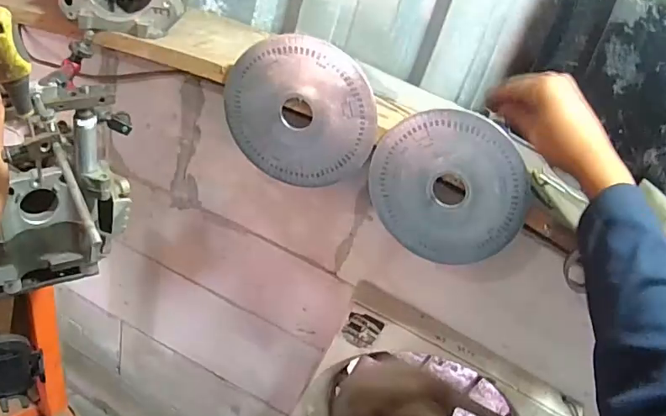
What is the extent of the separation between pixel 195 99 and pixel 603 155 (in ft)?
1.652

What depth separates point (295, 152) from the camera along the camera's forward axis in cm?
56.1

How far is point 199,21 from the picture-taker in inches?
26.39

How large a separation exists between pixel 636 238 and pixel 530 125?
0.532 ft

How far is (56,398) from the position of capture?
27.98 inches

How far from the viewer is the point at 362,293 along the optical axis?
27.69 inches

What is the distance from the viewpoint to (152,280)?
875mm

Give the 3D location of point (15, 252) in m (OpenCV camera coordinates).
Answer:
(-0.272, 0.033, 0.387)

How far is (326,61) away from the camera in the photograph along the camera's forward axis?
1.663ft

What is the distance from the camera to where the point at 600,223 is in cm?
41.4

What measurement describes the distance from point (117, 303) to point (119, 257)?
0.128 metres

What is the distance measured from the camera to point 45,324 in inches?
23.55

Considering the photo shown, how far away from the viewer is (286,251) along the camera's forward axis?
2.452 feet

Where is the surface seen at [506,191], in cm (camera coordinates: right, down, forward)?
(17.6, -2.2, 50.4)

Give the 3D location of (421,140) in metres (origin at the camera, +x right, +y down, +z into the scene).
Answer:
(0.090, -0.069, 0.512)
